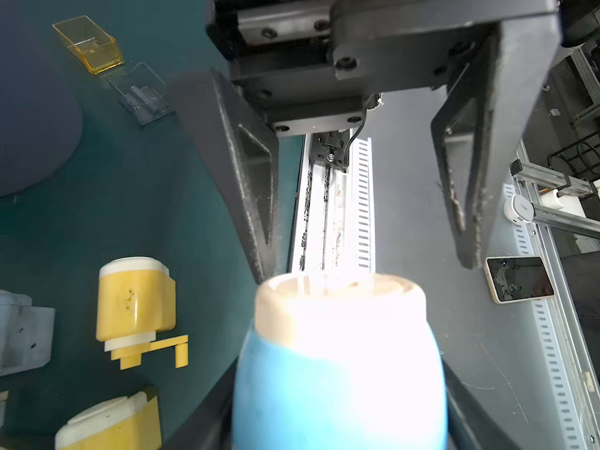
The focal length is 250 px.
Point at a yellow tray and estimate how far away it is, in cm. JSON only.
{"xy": [87, 45], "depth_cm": 36.0}
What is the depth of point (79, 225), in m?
0.289
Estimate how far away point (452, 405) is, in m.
0.064
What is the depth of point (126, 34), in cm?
39.9
